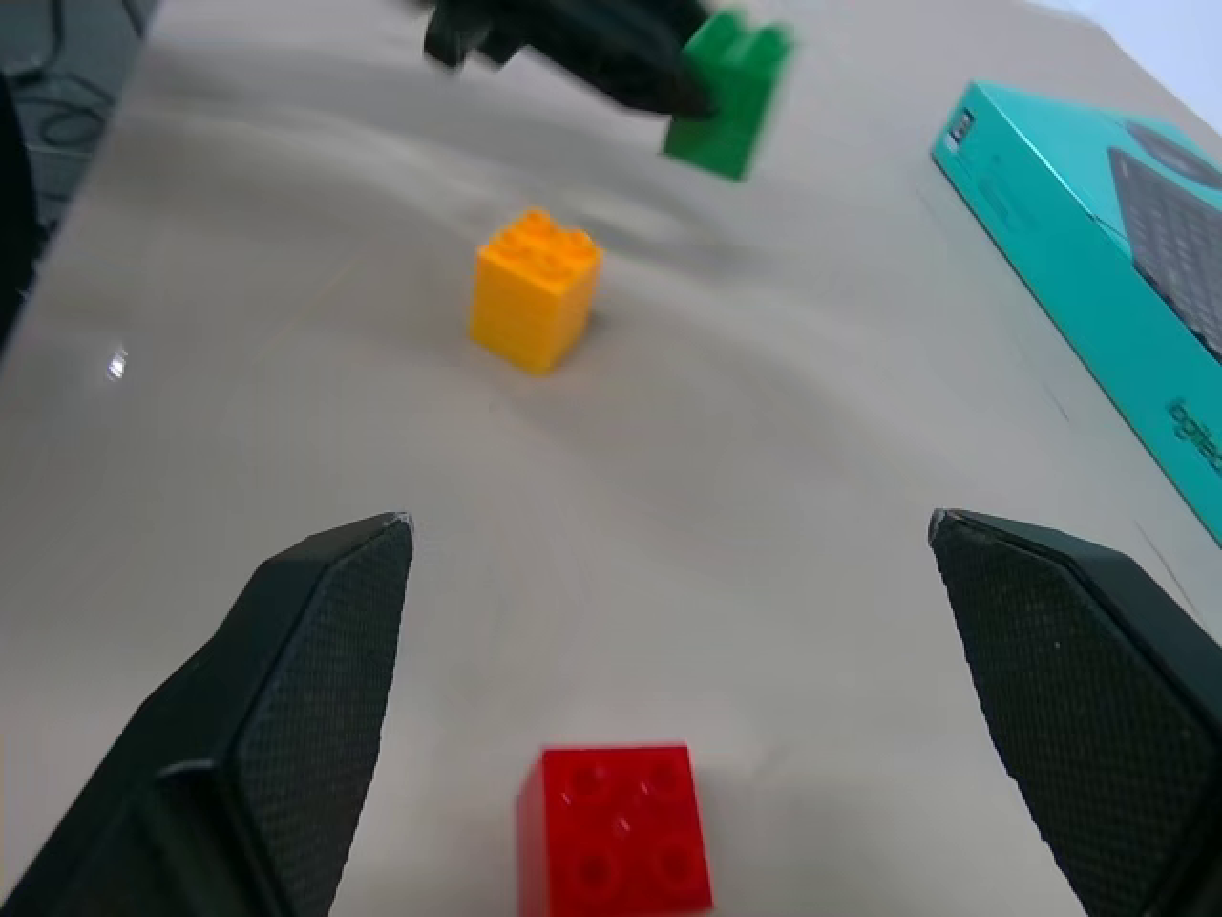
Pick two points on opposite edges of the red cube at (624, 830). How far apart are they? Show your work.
Physical size ~ 3.5 cm
Endpoints: (518, 833), (701, 829)
Apparent size = sqrt((701 - 518)**2 + (833 - 829)**2) = 183 px
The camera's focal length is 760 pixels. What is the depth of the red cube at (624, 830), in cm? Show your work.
Distance from the camera = focal length * physical size / apparent size = 760 * 3.5 / 183 = 14.5 cm
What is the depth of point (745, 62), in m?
0.252
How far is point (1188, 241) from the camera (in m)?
0.367
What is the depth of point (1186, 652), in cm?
6.4
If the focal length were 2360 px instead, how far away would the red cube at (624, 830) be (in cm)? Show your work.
Distance from the camera = focal length * physical size / apparent size = 2360 * 3.5 / 183 = 45.1 cm
